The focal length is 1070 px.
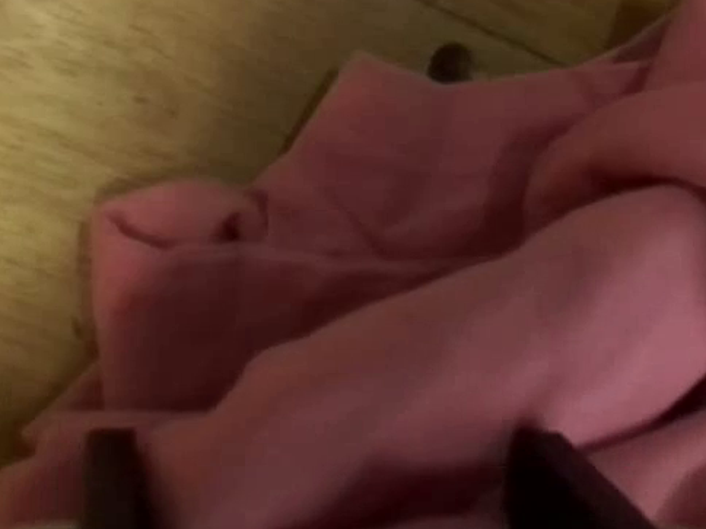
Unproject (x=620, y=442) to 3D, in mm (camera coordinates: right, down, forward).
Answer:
(41, 28, 178)

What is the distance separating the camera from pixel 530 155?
195 mm

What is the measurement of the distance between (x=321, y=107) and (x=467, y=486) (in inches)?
2.73

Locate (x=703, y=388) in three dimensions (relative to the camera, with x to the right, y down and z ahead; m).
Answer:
(0.054, 0.020, 0.184)

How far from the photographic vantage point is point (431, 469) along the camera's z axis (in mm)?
165

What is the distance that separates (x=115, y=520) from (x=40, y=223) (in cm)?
7.3

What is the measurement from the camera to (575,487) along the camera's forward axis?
15.1 cm

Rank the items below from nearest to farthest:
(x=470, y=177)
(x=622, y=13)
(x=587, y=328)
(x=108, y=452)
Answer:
(x=108, y=452)
(x=587, y=328)
(x=470, y=177)
(x=622, y=13)

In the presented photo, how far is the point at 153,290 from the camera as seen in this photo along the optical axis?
0.175 meters

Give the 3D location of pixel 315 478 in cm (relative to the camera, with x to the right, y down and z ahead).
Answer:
(-0.5, 3.1, 15.7)

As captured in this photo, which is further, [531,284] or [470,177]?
[470,177]

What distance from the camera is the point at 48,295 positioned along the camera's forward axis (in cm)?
18.7

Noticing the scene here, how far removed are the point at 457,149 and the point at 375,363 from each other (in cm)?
4.8

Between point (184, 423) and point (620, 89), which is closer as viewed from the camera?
point (184, 423)

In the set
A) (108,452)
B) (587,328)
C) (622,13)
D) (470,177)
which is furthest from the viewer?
(622,13)

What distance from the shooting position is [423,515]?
16.8cm

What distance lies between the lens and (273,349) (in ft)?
0.550

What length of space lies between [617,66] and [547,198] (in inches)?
1.12

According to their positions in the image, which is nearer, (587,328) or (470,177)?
(587,328)

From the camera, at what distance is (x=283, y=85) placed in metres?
0.198

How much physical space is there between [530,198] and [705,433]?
46mm

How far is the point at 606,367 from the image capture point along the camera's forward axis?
0.559ft

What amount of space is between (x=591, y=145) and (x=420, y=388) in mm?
50
